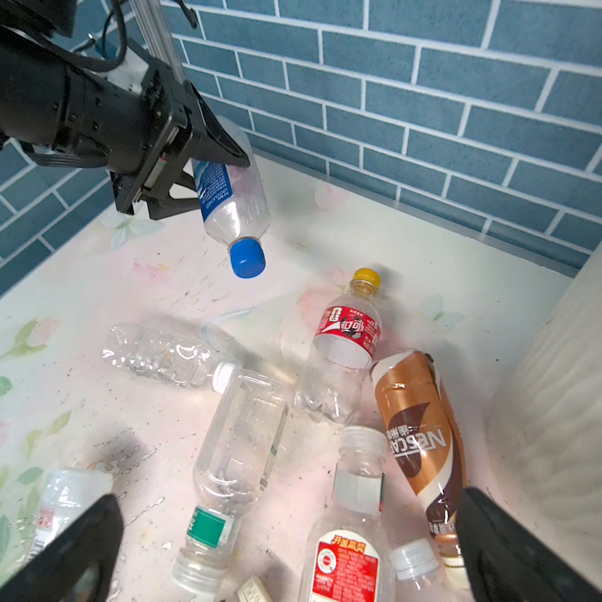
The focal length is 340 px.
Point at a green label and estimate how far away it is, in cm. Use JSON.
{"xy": [207, 523], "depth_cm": 27.2}
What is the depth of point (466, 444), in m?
0.315
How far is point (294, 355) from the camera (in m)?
0.386
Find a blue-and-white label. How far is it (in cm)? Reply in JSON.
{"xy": [214, 189], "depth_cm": 27.6}
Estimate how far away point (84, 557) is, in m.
0.081
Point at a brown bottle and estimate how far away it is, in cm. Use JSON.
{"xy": [412, 400], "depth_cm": 28.3}
